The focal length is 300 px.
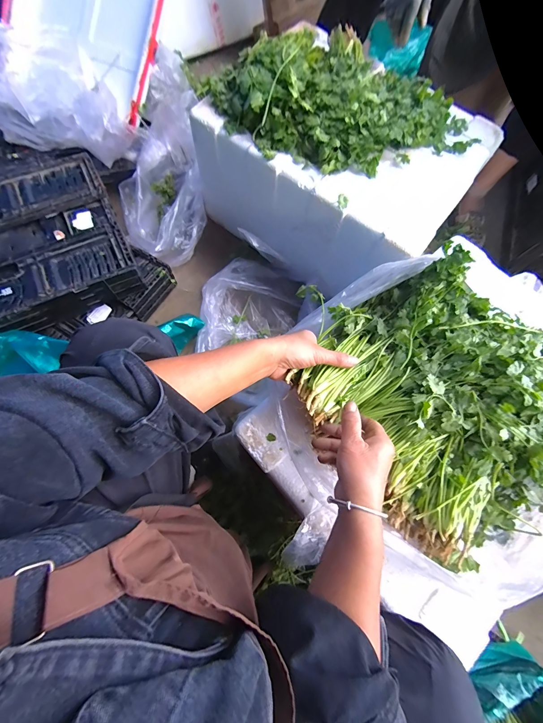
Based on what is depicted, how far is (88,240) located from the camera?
688 millimetres

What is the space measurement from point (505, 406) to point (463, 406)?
0.045 m

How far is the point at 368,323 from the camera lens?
0.449m

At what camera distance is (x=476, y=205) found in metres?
0.826

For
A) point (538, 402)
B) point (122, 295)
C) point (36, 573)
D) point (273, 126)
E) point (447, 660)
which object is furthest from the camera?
point (122, 295)

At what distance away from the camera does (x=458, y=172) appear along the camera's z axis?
0.604m

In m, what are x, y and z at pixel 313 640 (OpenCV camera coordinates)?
(0.036, 0.235, 0.251)

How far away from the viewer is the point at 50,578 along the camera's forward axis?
0.160 meters

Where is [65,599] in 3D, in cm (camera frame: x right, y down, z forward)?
(-11.2, 12.9, 16.3)

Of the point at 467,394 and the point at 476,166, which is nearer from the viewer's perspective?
the point at 467,394

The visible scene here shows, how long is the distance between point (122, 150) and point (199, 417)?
0.905 m

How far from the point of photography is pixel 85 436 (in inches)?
9.84

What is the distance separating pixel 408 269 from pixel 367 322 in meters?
0.092

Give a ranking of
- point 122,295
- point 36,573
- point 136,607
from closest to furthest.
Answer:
point 36,573 < point 136,607 < point 122,295

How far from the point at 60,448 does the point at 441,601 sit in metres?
0.496

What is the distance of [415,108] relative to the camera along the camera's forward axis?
1.819 feet

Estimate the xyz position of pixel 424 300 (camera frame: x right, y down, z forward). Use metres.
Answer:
(0.213, -0.085, 0.418)

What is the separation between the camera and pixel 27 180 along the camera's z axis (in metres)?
0.734

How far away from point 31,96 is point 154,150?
1.308 ft

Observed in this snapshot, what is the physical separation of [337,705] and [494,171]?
1.033m

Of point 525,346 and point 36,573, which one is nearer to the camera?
point 36,573

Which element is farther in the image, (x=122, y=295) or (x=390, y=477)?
(x=122, y=295)

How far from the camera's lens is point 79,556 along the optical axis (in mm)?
178
